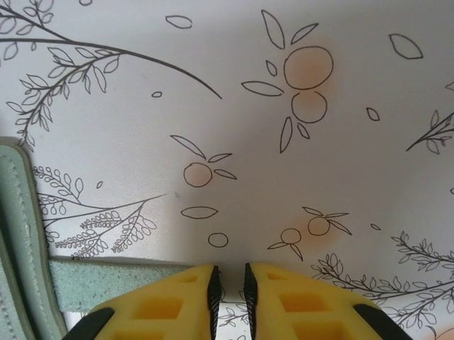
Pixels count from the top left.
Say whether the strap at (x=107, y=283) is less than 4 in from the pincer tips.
yes
